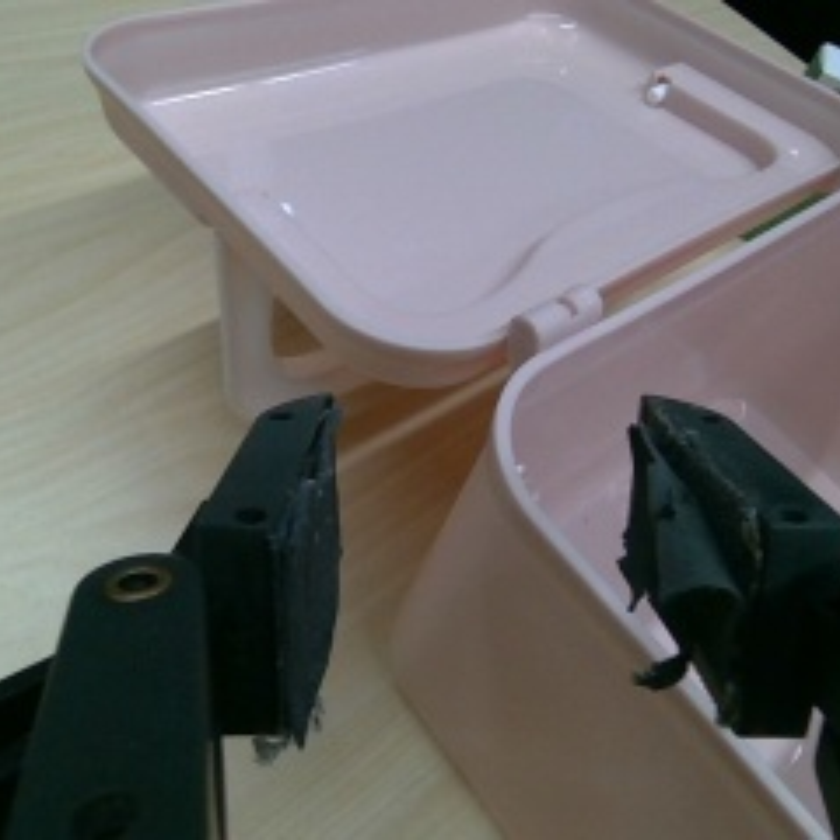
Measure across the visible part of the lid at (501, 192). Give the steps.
Actual size: about 18.3 cm
Edge pixels: (176, 192), (810, 192)
Size in the image = 810 - 176 = 634 px
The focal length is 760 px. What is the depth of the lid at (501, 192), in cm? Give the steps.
Distance from the camera = focal length * actual size / size in the image = 760 * 18.3 / 634 = 21.9 cm
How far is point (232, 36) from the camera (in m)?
0.23
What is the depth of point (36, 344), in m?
0.27
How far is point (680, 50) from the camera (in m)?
0.29
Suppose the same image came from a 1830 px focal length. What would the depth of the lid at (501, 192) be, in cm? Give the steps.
Distance from the camera = focal length * actual size / size in the image = 1830 * 18.3 / 634 = 52.8 cm
